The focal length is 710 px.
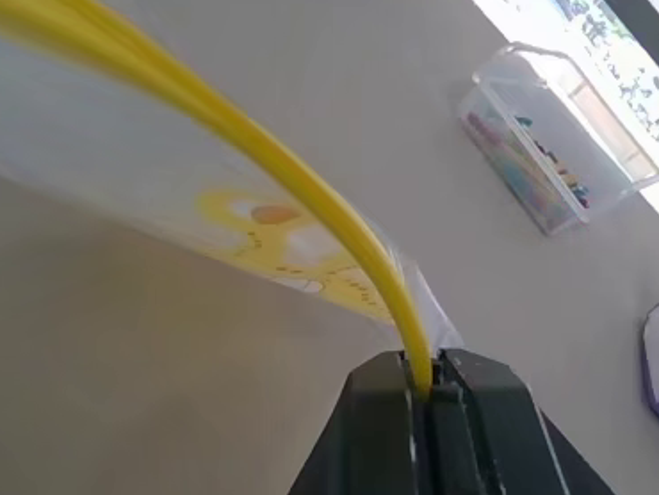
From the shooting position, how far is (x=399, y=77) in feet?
1.239

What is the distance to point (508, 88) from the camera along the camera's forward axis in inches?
16.23

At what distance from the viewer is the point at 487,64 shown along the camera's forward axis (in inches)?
15.33

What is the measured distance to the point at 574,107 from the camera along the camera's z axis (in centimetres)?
43.8

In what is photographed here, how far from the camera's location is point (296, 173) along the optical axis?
79mm

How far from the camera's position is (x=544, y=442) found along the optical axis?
2.75 inches

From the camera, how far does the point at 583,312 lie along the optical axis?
34.7 centimetres

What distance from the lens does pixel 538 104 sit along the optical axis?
431 mm

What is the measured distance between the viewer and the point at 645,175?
0.418 metres
